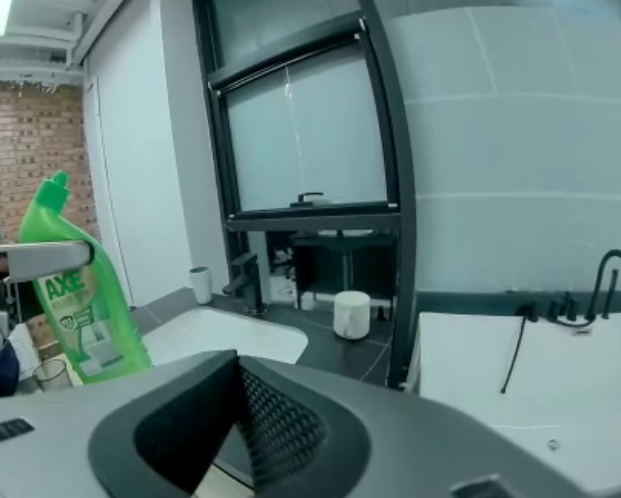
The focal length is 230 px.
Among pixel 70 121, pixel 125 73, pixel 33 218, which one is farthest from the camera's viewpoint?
pixel 70 121

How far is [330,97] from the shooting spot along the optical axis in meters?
0.969

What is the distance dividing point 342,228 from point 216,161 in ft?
2.568

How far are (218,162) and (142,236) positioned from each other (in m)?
0.680

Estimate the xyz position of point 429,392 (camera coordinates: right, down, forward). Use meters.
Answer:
(0.343, 0.383, 0.591)

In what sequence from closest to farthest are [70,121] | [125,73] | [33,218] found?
[33,218] → [125,73] → [70,121]

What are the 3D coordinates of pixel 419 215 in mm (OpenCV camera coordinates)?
(473, -139, 1006)

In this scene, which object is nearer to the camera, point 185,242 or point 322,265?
point 185,242

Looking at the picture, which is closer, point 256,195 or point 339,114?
point 339,114

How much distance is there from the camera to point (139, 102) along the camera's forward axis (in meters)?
0.929

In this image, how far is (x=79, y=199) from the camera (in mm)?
1299

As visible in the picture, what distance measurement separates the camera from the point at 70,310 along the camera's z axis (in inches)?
5.52

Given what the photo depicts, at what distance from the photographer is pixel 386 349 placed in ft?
1.692

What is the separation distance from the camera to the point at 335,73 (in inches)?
36.50

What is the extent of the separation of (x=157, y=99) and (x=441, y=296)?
5.513ft

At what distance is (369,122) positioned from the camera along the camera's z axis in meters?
0.955

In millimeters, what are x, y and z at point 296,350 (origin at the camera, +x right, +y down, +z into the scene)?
(-24, 236, 524)

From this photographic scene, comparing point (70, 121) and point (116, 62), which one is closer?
point (116, 62)

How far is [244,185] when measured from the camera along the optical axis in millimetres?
1246

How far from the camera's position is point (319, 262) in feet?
4.135

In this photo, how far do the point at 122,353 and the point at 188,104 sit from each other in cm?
126.6

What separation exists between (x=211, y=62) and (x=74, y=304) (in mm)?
1531

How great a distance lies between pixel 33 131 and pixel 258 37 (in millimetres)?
1888
